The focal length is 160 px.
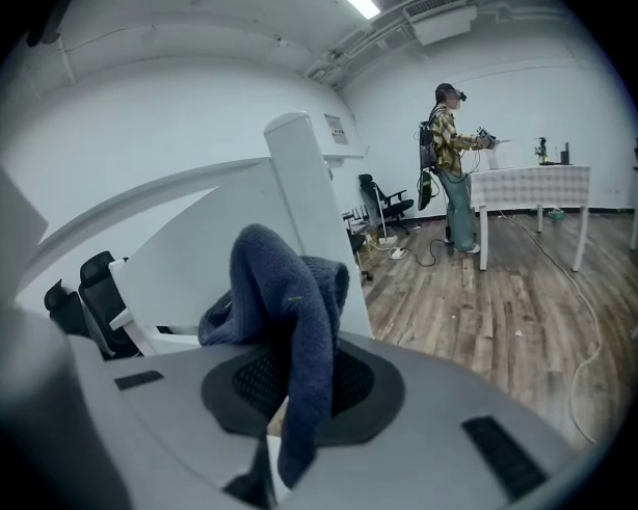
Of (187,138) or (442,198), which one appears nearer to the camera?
(187,138)

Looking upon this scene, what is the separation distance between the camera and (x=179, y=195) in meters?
0.993

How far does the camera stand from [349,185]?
2.418 meters

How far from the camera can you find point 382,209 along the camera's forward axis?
93.69 inches

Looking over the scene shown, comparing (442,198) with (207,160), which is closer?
(207,160)

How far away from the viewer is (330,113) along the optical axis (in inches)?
81.09

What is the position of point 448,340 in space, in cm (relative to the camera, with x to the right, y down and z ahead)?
(68.8, 45.0, 64.6)

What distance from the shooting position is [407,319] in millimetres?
874

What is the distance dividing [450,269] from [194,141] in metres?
2.435

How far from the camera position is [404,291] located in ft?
3.680

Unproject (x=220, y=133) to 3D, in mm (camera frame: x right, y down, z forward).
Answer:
(-877, -1103, 1062)

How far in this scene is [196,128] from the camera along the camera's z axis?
914 millimetres

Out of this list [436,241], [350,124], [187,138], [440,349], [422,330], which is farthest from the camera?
[350,124]

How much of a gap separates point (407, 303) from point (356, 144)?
2743mm

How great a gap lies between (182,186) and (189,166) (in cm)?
19.0

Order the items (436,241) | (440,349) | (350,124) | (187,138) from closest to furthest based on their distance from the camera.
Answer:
(440,349), (187,138), (436,241), (350,124)

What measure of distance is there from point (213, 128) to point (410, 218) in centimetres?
300.8

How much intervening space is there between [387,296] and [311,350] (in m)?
1.240

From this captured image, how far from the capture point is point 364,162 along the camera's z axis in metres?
2.653

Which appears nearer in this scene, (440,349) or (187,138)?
(440,349)

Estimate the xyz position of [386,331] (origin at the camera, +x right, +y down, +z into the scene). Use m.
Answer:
(0.402, 0.458, 0.851)

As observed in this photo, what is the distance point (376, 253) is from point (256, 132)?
1911 mm

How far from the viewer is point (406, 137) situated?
2023 millimetres
